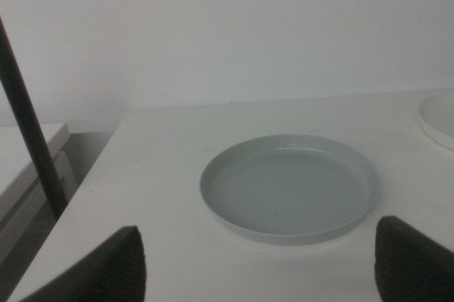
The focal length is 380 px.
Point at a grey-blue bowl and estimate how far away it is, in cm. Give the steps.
Pixel: (289, 186)
Opposite edges: (200, 189), (378, 189)
Apparent span = 378 − 200 = 178 px
Real span ≈ 18.0 cm
Distance from the camera = focal length × real span / apparent span = 380 × 18.0 / 178 = 38.4 cm
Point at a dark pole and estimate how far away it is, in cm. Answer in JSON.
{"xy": [21, 109], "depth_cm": 39.7}
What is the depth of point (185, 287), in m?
0.303
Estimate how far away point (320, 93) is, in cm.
61.5
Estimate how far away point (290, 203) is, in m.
0.385
